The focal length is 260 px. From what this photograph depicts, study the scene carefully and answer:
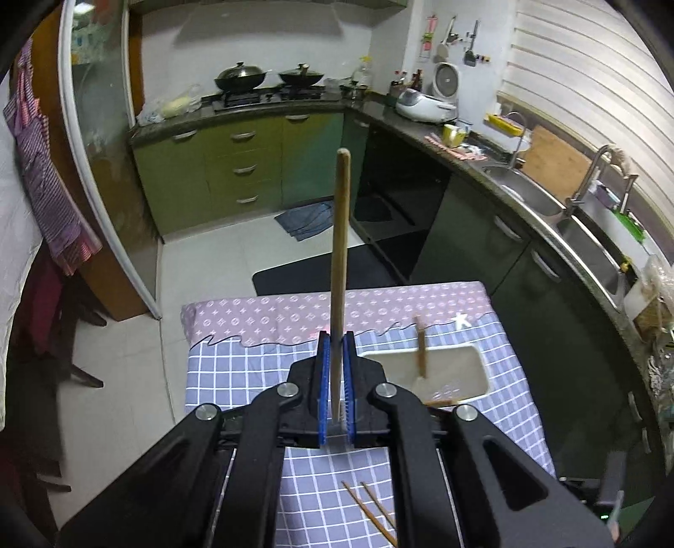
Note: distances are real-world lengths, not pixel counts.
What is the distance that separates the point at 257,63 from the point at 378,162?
1167 millimetres

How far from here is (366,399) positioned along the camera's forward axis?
75 millimetres

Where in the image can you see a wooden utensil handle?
(339,261)

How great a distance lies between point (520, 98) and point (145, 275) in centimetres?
221.0

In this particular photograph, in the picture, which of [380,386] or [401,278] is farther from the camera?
[401,278]

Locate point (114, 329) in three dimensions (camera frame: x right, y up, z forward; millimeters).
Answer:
(-1231, -298, 1039)

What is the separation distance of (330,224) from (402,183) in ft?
2.357

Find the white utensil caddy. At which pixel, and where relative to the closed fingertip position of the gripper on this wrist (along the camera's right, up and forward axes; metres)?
[472, 358], offset (0.154, -0.057, 0.119)

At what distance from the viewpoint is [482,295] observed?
51.5 centimetres

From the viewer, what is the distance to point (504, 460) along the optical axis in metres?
0.044

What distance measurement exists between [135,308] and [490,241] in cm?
167.5

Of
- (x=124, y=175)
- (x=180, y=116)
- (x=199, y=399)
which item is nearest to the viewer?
(x=199, y=399)

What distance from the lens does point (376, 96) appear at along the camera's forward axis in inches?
64.41

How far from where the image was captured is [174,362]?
1.010 metres

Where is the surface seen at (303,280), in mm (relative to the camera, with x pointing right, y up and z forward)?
(-171, -24, 1434)

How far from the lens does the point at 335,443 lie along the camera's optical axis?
12.01 inches

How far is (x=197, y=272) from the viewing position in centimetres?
139.0

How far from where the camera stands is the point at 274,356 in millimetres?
386

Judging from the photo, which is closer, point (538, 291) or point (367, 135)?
point (538, 291)
